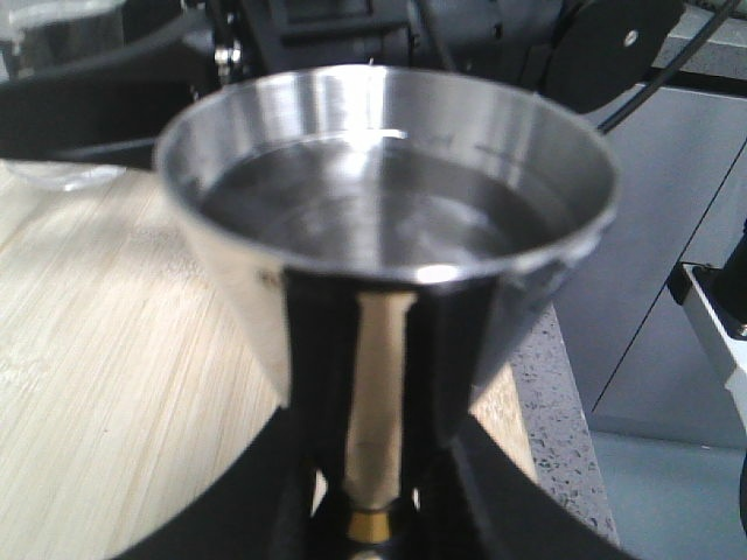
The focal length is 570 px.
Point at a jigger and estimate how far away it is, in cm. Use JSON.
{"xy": [388, 221], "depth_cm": 10.3}
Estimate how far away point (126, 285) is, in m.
0.228
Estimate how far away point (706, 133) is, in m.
0.751
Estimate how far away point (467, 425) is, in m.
0.091
